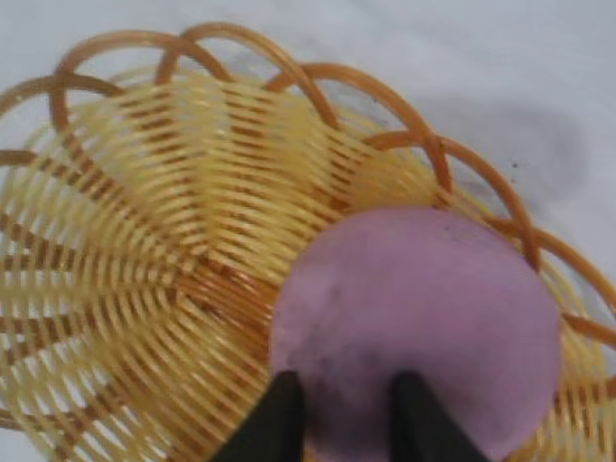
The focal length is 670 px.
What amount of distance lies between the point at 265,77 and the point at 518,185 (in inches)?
3.19

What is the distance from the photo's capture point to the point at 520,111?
0.19 m

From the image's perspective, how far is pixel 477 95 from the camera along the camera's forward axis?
190mm

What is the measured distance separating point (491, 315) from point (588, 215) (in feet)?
0.26

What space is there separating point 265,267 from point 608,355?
99 mm

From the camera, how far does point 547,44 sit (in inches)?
7.32

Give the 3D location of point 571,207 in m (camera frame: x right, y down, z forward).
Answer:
(0.074, -0.007, 0.185)

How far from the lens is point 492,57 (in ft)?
0.62

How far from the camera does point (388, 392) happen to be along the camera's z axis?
11.8cm

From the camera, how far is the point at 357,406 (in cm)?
11.9

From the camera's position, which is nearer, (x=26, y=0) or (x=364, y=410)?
(x=364, y=410)

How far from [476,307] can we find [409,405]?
0.03 metres

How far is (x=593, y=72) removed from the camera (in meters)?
0.18

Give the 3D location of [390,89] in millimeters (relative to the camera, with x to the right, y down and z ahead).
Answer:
(23, -40, 187)

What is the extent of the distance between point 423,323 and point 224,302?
0.09 m

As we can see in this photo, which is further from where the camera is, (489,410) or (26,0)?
(26,0)

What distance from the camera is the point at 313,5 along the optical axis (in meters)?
0.20

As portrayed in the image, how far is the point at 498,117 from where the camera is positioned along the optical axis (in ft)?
0.62

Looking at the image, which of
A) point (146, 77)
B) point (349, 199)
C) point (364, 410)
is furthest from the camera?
point (146, 77)

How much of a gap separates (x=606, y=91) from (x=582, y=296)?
5.7 cm

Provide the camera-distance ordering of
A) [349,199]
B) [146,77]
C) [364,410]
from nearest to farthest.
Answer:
[364,410] → [349,199] → [146,77]

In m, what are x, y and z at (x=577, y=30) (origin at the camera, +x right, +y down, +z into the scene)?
(0.075, -0.056, 0.184)

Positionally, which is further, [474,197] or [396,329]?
[474,197]
